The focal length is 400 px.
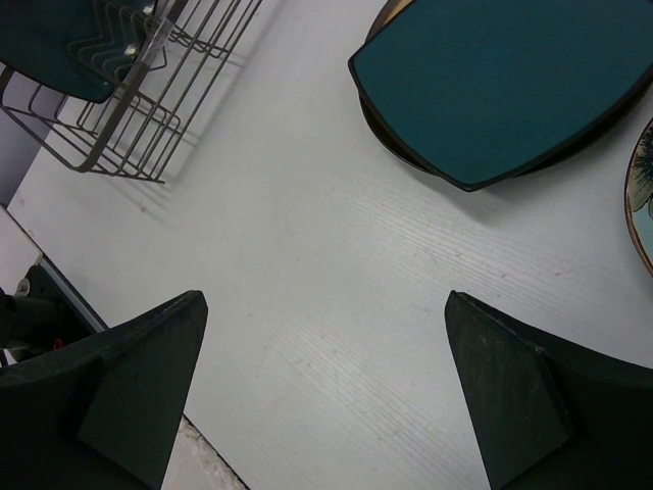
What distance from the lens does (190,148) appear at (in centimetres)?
47.7

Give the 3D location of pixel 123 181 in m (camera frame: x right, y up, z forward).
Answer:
(-0.258, 0.081, 0.518)

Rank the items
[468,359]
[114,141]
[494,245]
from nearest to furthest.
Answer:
[468,359] < [494,245] < [114,141]

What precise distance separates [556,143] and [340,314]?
20.7cm

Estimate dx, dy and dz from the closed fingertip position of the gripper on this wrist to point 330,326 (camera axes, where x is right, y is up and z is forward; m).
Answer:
(0.006, -0.051, 0.201)

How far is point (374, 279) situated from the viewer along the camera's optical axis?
342mm

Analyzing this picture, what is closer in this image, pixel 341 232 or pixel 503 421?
pixel 503 421

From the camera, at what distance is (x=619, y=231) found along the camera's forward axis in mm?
273

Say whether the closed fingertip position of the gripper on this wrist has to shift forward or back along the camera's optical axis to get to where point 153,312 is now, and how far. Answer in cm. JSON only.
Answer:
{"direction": "back", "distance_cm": 3.2}

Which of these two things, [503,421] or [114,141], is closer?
[503,421]

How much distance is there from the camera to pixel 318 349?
1.147 ft

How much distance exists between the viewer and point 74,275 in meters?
0.520

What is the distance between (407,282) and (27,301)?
0.447 m

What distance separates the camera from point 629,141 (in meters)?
0.282

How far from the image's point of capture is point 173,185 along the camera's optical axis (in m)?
0.475

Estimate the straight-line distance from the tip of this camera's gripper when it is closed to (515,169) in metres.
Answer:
0.185

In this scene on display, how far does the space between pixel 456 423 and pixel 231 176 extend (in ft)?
1.053

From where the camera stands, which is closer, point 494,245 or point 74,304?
point 494,245

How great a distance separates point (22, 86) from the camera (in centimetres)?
60.2

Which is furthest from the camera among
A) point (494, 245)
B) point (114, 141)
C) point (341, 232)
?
point (114, 141)

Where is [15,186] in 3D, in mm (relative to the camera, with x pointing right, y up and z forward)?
(-511, 95, 661)

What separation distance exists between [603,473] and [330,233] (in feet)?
1.018

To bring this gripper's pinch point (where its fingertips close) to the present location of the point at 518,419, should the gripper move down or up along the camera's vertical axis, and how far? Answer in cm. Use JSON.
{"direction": "down", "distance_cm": 2.0}

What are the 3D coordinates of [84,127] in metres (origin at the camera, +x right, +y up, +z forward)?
(-0.348, 0.170, 0.581)

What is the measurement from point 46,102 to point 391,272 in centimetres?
62.9

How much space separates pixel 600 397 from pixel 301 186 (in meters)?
0.347

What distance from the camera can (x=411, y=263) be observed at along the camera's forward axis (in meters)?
0.331
